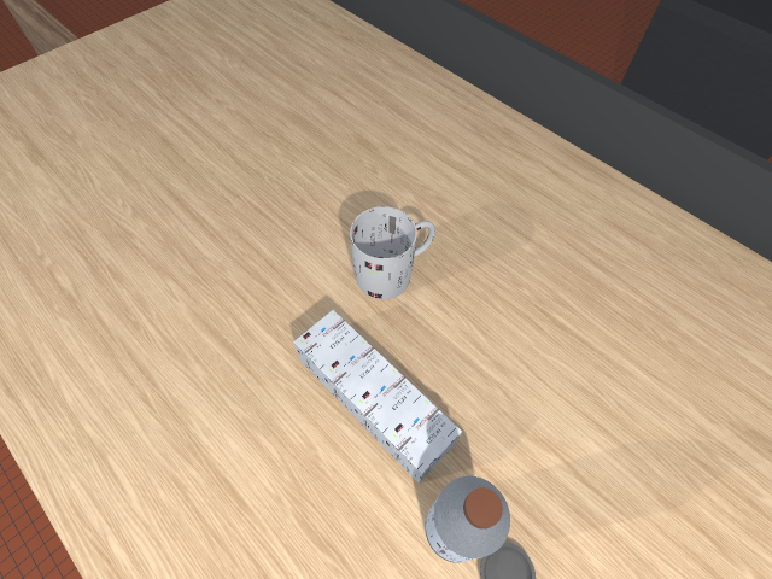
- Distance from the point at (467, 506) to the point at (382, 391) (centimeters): 19.6 cm
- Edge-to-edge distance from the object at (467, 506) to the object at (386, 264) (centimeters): 27.2 cm
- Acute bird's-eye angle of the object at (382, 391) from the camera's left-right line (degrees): 45°
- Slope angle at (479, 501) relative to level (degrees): 0°
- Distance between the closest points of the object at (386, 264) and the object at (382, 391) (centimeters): 6.8 cm
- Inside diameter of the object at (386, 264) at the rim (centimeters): 8.4 cm
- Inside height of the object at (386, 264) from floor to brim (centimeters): 10.0 cm
